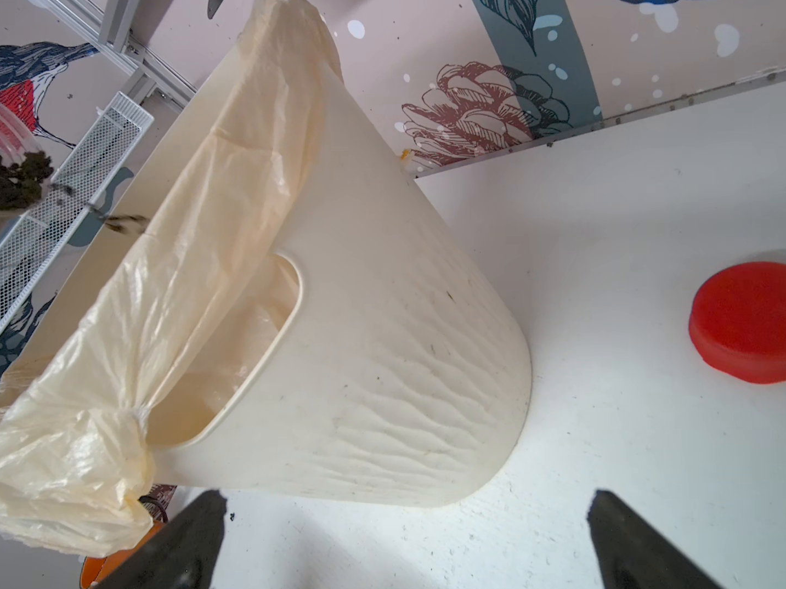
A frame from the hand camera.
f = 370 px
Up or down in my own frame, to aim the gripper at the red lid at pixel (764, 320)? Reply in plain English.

To aim directly at the red lid at pixel (764, 320), the end effector must shift, in its own frame, down.

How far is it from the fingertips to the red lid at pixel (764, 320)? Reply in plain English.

The gap from the gripper tips to the red lid at pixel (764, 320) is around 25.9 centimetres.

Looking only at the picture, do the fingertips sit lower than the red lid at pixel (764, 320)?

Yes.

